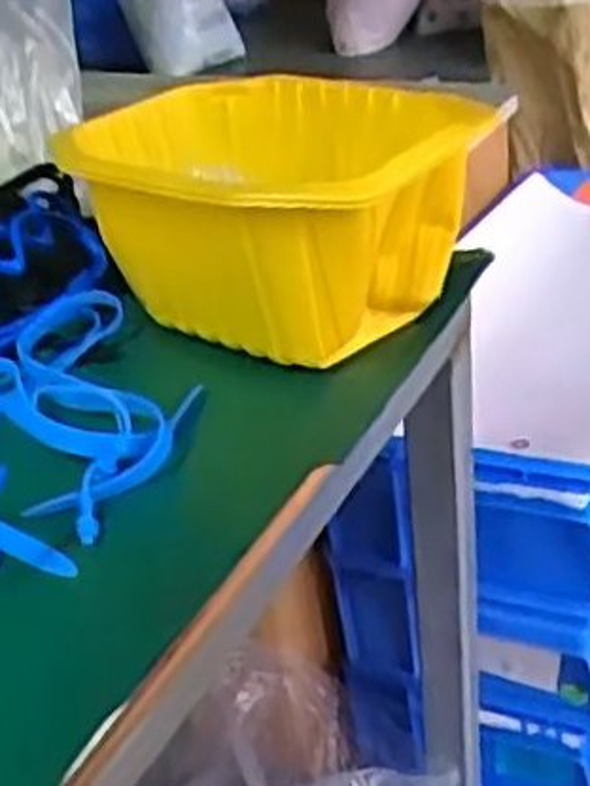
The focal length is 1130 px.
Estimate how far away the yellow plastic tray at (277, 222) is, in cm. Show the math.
Endpoints: (53, 156), (464, 205)
True size ≈ 24.4 cm
Size in pixels = sqrt((464 - 53)^2 + (205 - 156)^2) = 414 px
Depth = focal length * true size / size in pixels = 1130 * 24.4 / 414 = 66.6 cm
